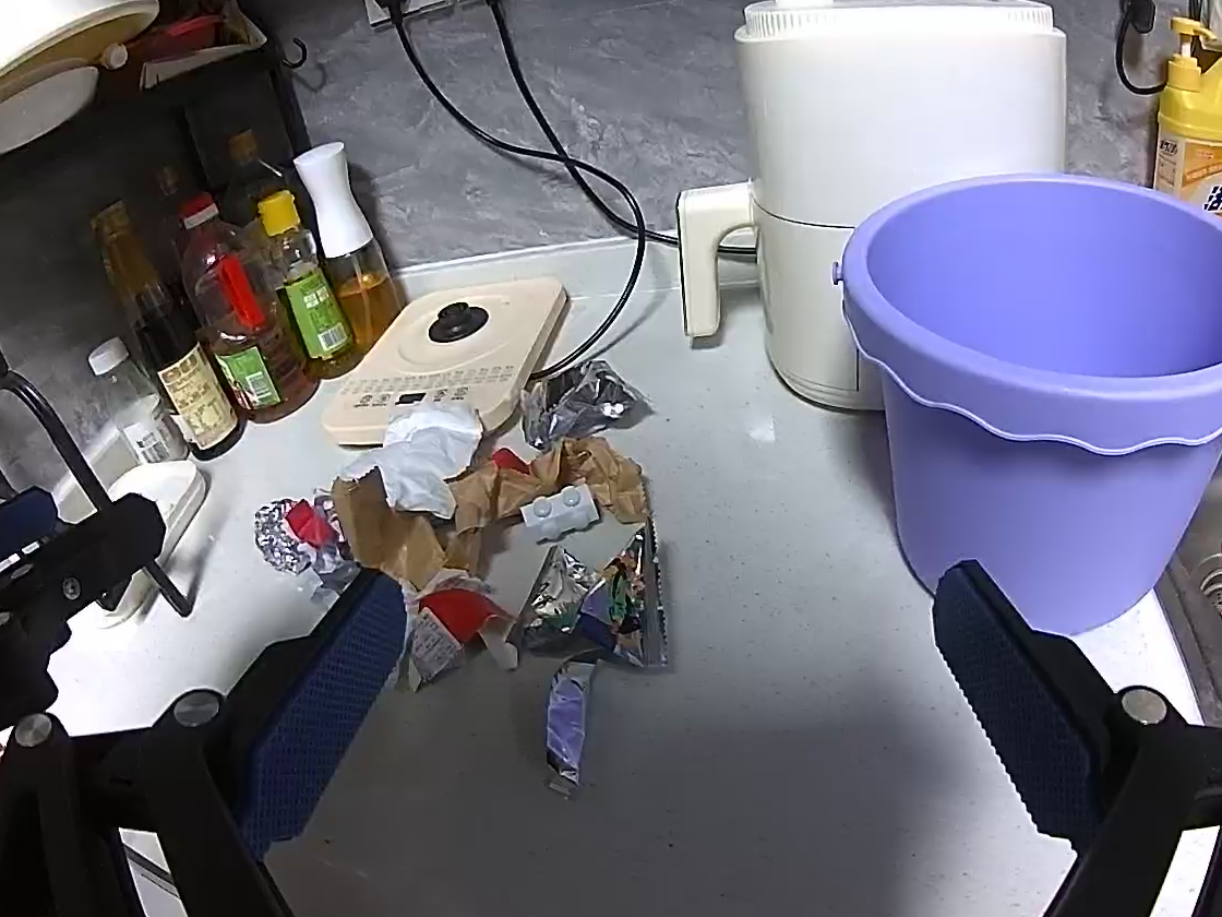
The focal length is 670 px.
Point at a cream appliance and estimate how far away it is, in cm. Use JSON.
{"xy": [875, 98], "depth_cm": 31.1}
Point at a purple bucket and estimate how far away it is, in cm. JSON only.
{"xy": [1069, 344], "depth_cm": 32.7}
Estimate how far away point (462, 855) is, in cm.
22.5
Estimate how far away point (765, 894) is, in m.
0.200
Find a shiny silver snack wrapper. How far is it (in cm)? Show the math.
Pixel: (585, 399)
Edge pixels: (521, 425), (625, 382)
Apparent size = sqrt((625 - 521)^2 + (425 - 382)^2) = 113 px
Actual size ≈ 7.6 cm
Distance from the camera = focal length * actual size / apparent size = 670 * 7.6 / 113 = 45.1 cm
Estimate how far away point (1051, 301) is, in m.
0.322
